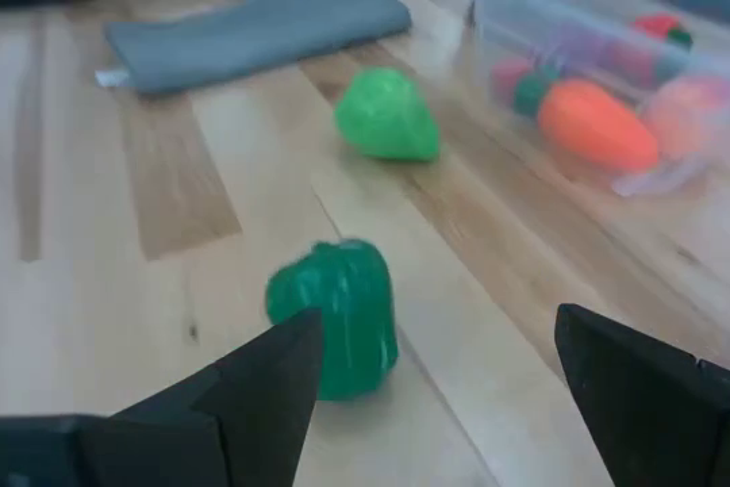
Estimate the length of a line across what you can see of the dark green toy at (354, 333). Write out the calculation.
Physical span ≈ 5.0 cm
Edge pixels: (306, 256), (383, 379)
Span in pixels = √((383 - 306)² + (379 - 256)²) = 145 px
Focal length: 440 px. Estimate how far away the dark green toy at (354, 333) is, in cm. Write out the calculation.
Depth = focal length · physical span / span in pixels = 440 · 5.0 / 145 = 15.2 cm
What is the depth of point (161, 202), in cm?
23.7
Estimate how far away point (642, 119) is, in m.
0.227
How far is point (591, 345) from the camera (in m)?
0.088
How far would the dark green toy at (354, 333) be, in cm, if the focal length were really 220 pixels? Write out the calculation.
Depth = focal length · physical span / span in pixels = 220 · 5.0 / 145 = 7.6 cm
